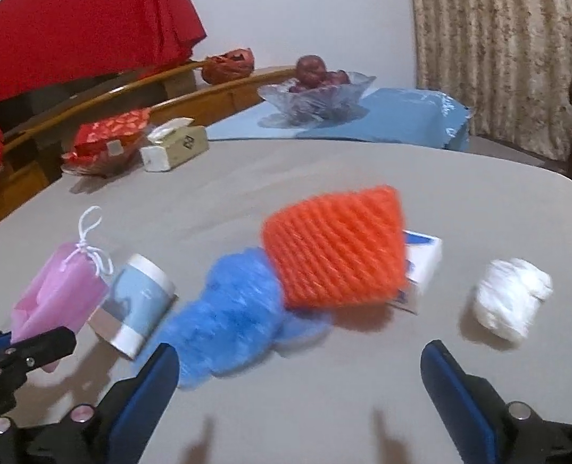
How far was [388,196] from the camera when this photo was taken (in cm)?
18.7

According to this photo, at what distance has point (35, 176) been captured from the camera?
41.81 inches

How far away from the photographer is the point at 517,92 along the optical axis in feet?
5.128

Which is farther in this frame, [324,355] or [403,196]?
[403,196]

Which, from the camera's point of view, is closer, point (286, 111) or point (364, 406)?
point (364, 406)

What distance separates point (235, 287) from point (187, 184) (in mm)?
351

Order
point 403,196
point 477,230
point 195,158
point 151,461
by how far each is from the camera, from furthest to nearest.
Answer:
point 195,158
point 403,196
point 477,230
point 151,461

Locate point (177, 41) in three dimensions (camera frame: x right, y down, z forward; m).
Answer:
(-0.454, -0.798, 1.140)

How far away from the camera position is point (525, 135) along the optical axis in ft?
5.382

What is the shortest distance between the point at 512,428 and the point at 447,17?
8.397 ft

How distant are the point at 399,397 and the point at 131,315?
0.661 feet

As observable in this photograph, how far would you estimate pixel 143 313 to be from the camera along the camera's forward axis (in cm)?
23.6

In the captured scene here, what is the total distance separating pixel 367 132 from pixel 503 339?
47.8 cm

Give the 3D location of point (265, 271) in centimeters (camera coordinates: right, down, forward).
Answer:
(-1.3, 2.6, 20.9)

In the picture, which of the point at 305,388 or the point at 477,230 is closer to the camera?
the point at 305,388

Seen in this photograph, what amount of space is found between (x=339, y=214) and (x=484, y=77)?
225.9 cm

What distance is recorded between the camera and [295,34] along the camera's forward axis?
167.2 centimetres

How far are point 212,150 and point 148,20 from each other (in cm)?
90.2

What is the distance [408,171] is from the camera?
1.341ft

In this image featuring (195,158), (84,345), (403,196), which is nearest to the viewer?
(84,345)

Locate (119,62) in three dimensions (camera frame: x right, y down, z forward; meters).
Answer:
(-0.704, -0.724, 1.116)

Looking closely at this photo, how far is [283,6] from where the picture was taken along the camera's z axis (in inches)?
61.29

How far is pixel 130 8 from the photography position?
1.016 meters
